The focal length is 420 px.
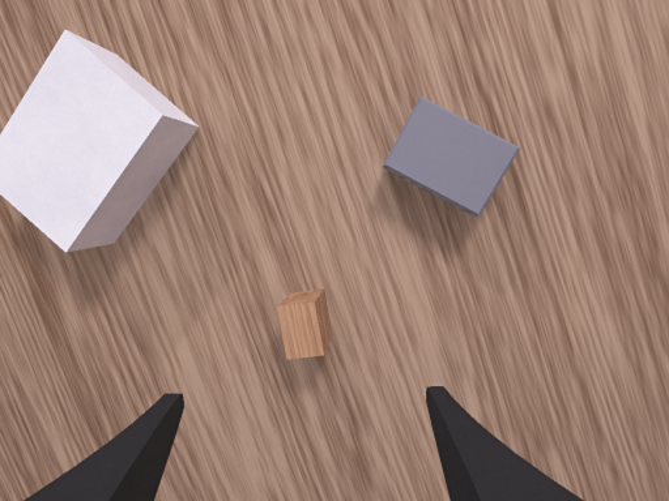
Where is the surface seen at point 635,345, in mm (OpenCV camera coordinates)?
(154, 48, 217)

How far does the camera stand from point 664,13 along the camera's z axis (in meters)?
0.20

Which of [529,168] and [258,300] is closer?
[529,168]

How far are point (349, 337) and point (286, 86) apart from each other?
140 millimetres

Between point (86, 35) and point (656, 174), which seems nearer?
point (656, 174)

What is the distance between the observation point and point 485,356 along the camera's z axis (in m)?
0.23

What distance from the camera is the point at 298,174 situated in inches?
9.03

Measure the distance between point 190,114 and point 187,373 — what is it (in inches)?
5.98

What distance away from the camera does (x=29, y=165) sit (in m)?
0.21

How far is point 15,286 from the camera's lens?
26.5 centimetres

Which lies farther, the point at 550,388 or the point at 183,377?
the point at 183,377

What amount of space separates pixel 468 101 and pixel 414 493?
220 millimetres

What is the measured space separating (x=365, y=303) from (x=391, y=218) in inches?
1.93

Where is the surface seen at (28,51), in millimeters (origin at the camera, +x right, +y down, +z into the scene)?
(-175, -114, 242)

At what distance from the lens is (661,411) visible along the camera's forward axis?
0.22 m

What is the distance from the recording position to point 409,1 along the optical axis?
0.21 metres

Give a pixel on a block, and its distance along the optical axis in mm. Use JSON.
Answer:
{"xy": [305, 324], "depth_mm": 210}

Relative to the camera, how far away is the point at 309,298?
0.22 meters
